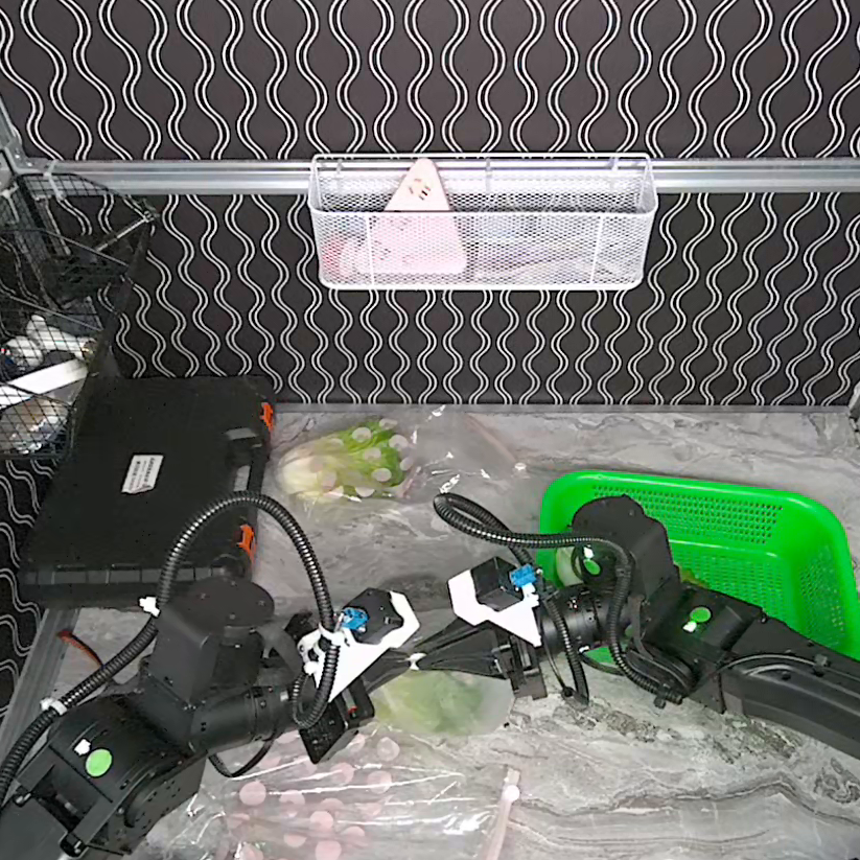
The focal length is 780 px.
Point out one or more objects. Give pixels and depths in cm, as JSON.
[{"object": "pink triangular card", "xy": [418, 232], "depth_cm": 88.2}, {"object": "white items in black basket", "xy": [43, 368], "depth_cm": 76.7}]
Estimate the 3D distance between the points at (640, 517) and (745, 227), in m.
0.622
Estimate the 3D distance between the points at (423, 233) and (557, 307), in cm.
31.9
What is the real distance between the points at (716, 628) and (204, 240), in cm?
83.7
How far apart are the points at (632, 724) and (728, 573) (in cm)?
25.8
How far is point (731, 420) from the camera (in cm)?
122.1
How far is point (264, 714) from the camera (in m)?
0.550
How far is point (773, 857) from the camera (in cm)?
82.1
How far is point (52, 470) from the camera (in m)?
1.075
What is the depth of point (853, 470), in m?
1.156
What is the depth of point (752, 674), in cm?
54.6
